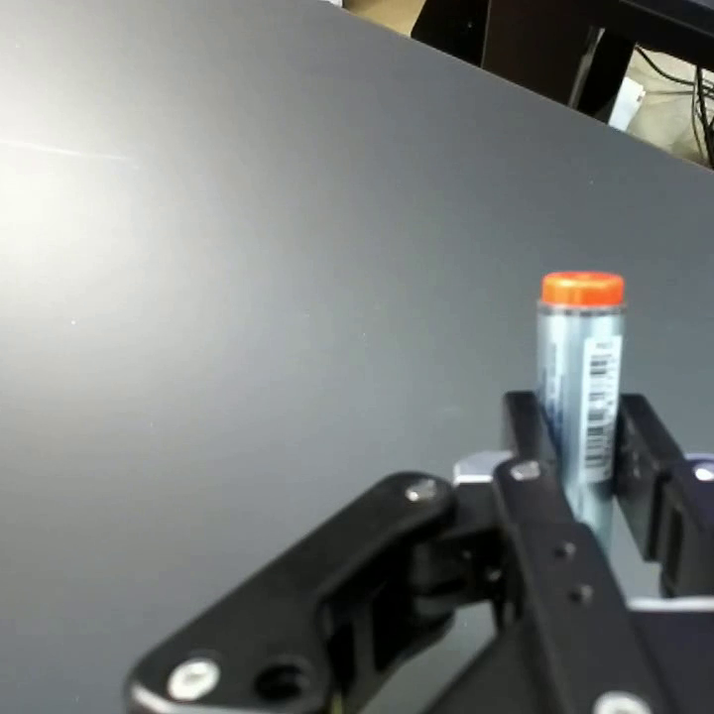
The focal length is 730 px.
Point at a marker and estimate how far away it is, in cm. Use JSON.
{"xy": [583, 381], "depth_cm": 15.7}
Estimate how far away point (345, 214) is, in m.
0.364
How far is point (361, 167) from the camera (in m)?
0.374
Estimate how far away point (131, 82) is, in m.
0.387
